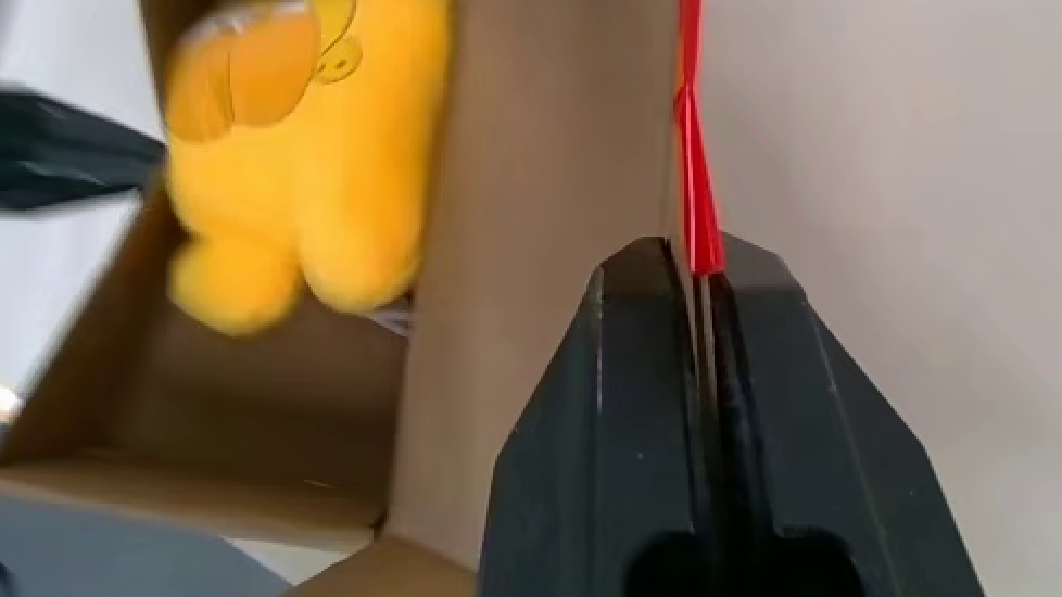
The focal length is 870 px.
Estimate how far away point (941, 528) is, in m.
0.060
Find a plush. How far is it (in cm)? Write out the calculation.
Pixel: (307, 98)
Endpoints: (168, 155), (431, 155)
Size in the image = 431 − 168 = 263 px
Real size ≈ 6.7 cm
Distance = focal length × real size ÷ size in the image = 870 × 6.7 ÷ 263 = 22.2 cm
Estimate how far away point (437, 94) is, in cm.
21.6
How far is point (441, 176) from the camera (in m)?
0.211
